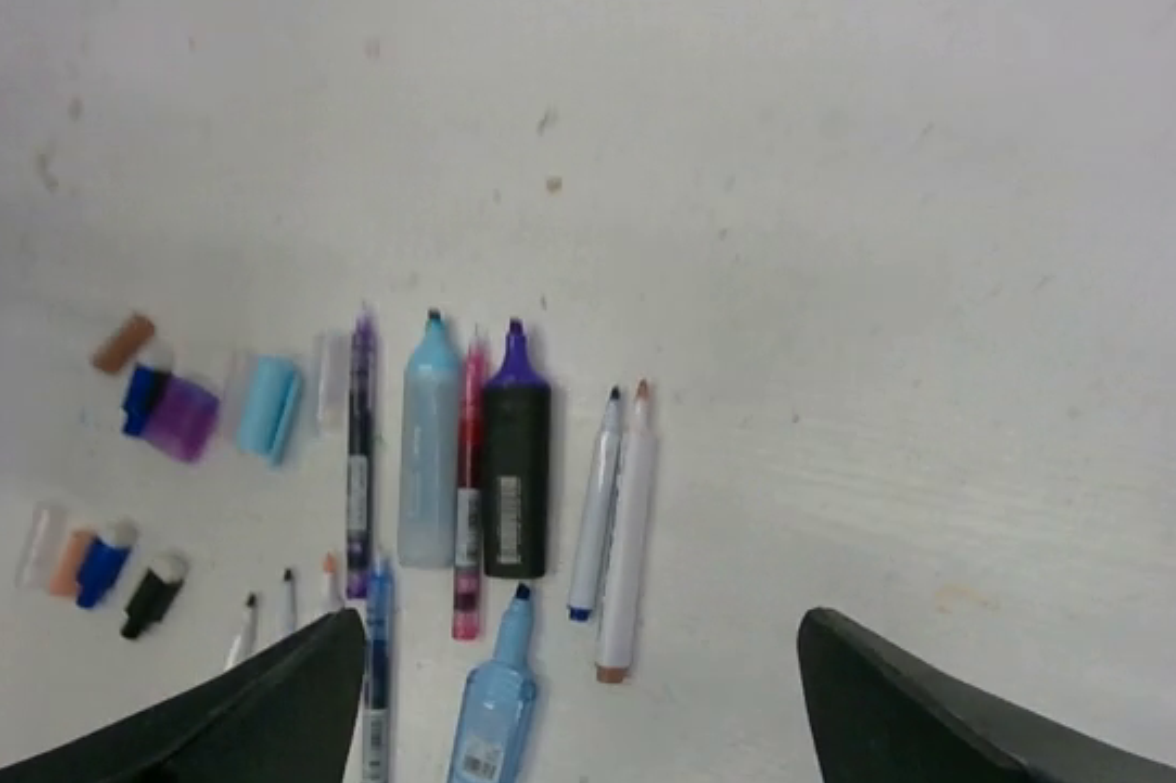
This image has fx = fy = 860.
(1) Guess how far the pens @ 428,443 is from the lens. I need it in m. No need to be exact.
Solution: 0.33 meters.
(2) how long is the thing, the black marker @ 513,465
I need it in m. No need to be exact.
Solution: About 0.10 meters, I think.
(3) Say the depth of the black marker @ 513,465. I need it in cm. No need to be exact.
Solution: It's roughly 32 centimeters from the lens.
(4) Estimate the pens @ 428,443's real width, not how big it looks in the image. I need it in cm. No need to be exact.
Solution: About 2 centimeters, judging by the image.
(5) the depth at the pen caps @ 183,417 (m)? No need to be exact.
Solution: Approximately 0.37 meters.
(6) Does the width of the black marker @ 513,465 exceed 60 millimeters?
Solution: no
